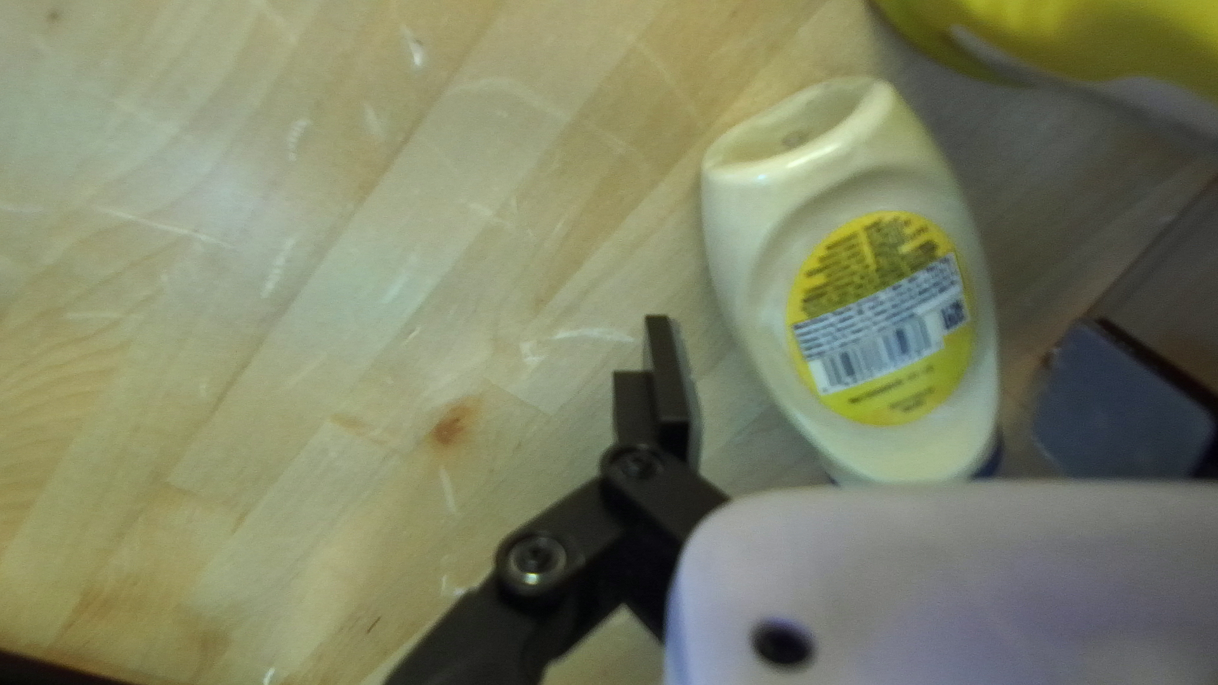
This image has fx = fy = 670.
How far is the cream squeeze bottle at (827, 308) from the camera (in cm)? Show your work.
Actual size ≈ 5.9 cm
Edges: (742, 345), (980, 243)
Apparent size = √((980 - 742)² + (345 - 243)²) = 259 px
Distance = focal length · actual size / apparent size = 670 · 5.9 / 259 = 15.3 cm
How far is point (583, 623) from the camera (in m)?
0.101
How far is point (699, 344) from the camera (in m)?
0.207
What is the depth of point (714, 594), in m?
0.070
